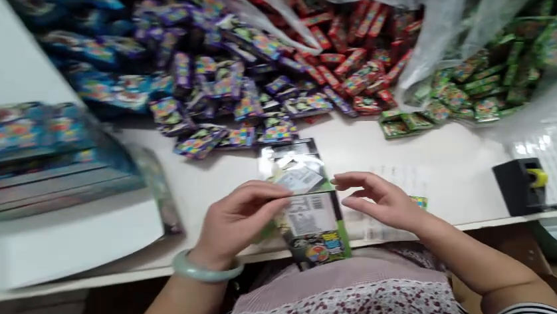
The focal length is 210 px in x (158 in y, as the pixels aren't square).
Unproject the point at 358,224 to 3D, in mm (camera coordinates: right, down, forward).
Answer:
(128, 154, 342)

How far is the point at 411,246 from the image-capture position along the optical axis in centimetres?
33.8

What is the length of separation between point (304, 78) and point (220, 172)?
28.7 cm

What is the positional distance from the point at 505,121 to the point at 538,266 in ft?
1.658

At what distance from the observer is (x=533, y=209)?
0.794 feet

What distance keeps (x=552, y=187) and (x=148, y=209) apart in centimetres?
75.2

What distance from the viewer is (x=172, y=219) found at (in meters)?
0.408

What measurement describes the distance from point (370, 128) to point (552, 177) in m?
0.448

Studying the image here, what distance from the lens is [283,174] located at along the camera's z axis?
1.357 feet

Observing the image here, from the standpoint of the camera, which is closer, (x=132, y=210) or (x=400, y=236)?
(x=400, y=236)

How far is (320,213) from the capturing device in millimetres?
273

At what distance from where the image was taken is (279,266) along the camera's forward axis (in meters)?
0.419

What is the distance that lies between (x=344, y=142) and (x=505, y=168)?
13.92 inches

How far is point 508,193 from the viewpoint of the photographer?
11.44 inches

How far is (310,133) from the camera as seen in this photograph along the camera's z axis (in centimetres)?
45.6

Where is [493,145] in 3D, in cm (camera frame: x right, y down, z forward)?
(47.0, -4.9, 35.7)

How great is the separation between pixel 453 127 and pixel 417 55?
23.0cm

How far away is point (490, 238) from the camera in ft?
1.516

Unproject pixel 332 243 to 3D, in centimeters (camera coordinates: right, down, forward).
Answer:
(7.1, 16.7, 29.5)

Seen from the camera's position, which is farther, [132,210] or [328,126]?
[328,126]
